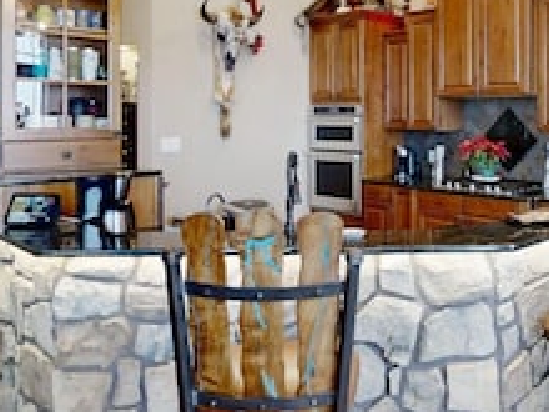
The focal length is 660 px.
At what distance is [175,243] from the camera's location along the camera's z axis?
2385 mm

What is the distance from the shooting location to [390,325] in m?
2.37

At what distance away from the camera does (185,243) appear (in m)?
1.77

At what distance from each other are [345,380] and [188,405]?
0.40 metres

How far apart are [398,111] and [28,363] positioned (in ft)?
12.6

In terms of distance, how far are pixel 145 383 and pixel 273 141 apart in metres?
4.00

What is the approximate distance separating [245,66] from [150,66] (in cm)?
90

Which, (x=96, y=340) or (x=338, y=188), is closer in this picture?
(x=96, y=340)

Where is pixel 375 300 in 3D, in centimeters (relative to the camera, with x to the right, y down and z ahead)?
(37, 32, 236)

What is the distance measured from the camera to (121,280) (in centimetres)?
242

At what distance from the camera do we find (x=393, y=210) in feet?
18.1

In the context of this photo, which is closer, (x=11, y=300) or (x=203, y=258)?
(x=203, y=258)

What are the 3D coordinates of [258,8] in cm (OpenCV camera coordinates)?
(-12, -177, 588)

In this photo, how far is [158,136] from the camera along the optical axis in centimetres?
554

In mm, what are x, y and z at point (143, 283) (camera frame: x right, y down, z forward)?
(-411, 242, 2399)

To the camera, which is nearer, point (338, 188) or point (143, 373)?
point (143, 373)

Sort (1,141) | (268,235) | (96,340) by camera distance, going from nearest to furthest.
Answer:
1. (268,235)
2. (96,340)
3. (1,141)

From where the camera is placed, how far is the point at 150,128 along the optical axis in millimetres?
5514

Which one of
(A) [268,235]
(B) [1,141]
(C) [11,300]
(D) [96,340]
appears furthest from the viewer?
(B) [1,141]

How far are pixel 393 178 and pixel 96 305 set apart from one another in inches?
153

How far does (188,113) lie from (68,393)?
3516mm

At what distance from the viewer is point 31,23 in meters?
3.78

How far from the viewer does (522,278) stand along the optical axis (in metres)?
2.38
